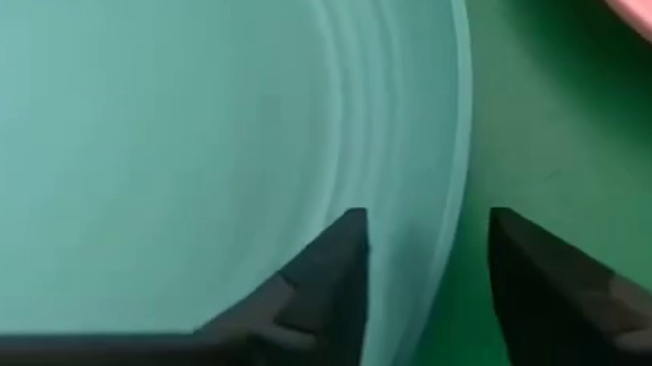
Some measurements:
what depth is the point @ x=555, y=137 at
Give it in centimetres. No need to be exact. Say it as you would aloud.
Twelve centimetres
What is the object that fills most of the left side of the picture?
It is a teal, round-edged dish that looks like a plate.
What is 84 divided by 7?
It is 12.
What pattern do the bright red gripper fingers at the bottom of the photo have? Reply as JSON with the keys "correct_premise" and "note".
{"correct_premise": false, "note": "The gripper fingers are dark, close to black, not bright red."}
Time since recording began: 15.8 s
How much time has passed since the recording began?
15.8 seconds have passed since the recording began.
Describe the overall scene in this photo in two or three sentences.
A close-up, slightly blurry view shows a smooth teal dish-like item with a curved rim resting on a green surface. Two dark gripper fingers reach in from the bottom, and a bit of something pink shows at the upper right.
